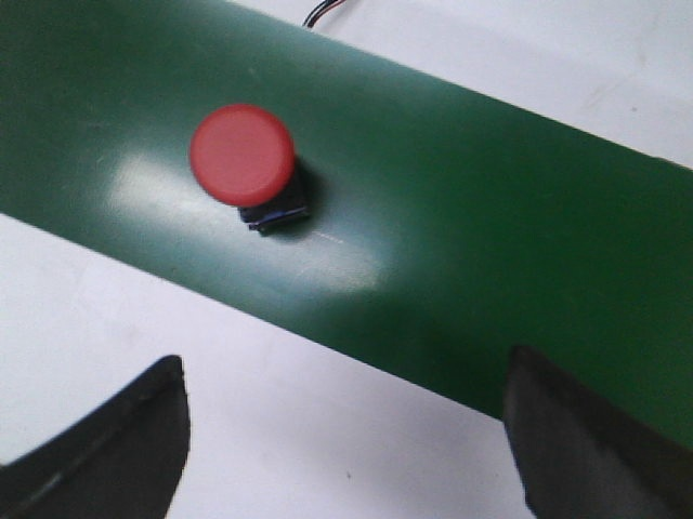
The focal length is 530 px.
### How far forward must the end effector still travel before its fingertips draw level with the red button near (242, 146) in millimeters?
74

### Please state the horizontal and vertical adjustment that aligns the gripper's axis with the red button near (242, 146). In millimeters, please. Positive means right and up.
(-36, 41)

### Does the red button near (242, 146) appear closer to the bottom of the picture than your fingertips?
no

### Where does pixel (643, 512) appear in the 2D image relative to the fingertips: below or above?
below

